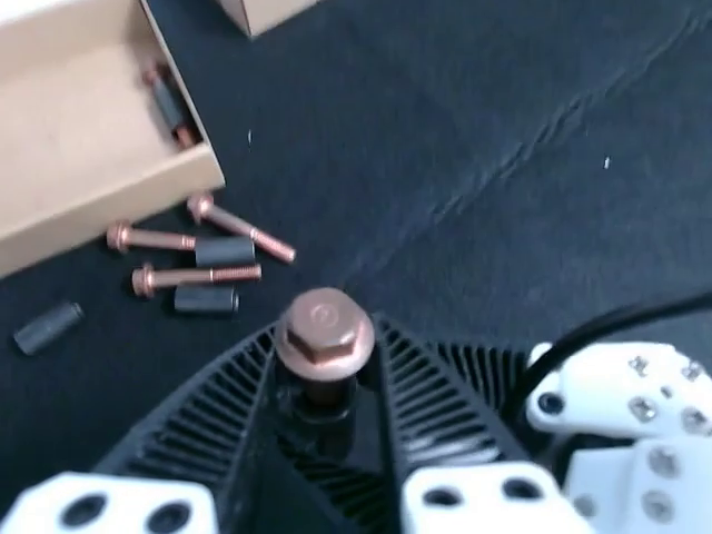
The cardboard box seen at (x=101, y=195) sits 277 millimeters from the camera.
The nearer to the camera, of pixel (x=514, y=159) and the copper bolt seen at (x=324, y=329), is the copper bolt seen at (x=324, y=329).
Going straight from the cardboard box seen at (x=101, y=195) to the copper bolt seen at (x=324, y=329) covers 222 millimeters.
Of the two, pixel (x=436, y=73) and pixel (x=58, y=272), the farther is pixel (x=436, y=73).
